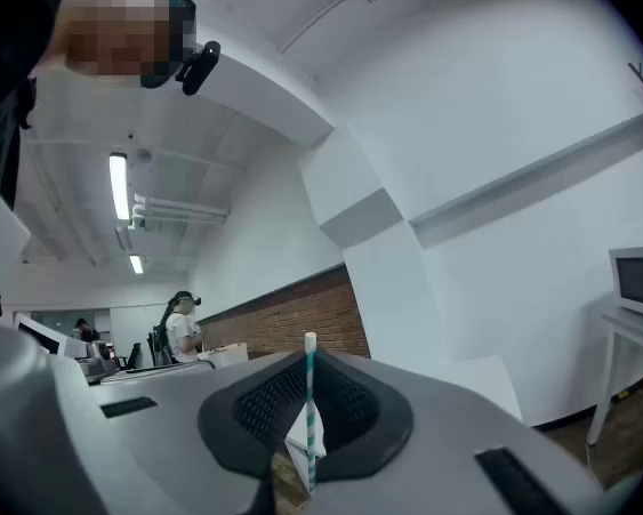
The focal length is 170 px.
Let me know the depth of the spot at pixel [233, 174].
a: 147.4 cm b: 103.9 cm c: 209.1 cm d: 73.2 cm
c: 209.1 cm

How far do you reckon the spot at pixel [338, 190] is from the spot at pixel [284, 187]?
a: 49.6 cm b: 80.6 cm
b: 80.6 cm

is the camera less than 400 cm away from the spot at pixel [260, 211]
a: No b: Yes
b: Yes

